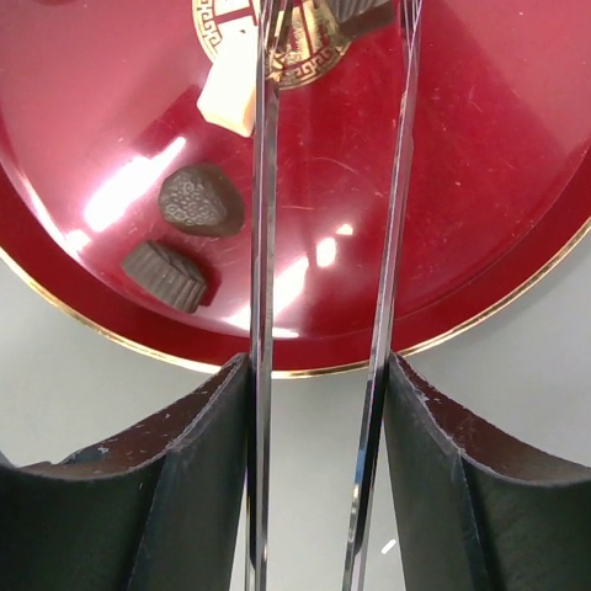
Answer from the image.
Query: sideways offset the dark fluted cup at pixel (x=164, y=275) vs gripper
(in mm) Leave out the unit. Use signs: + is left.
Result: 62
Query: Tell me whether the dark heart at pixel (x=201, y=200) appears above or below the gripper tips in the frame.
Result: above
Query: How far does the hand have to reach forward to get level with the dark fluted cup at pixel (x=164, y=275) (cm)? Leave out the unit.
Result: 5.0
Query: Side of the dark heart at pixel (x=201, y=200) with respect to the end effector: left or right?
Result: left
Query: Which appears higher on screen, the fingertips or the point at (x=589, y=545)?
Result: the fingertips
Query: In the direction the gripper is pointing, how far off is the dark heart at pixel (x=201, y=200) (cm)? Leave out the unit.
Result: 7.3
